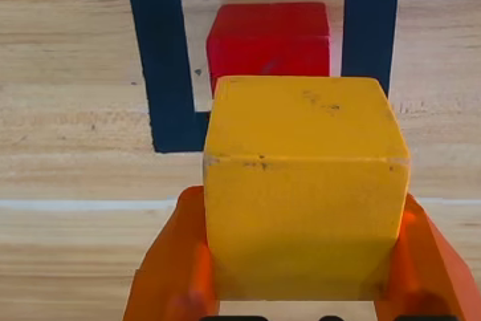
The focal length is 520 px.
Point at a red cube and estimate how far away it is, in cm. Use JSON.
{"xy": [253, 37], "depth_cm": 16.2}
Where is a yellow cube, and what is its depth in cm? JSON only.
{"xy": [306, 163], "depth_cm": 10.7}
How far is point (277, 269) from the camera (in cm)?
12.1
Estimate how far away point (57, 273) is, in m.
0.282
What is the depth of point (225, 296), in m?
0.125
